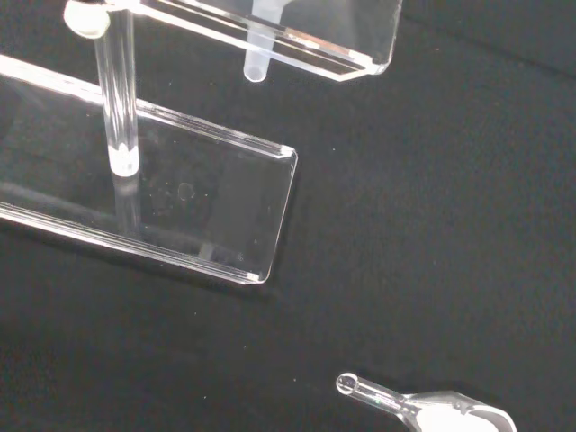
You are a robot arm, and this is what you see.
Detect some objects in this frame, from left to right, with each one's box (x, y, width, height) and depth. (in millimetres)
1. clear acrylic rack: [0, 0, 401, 284], 328 mm
2. clear glass tube: [94, 10, 46, 167], 225 mm
3. clear plastic scoop: [336, 373, 181, 59], 303 mm

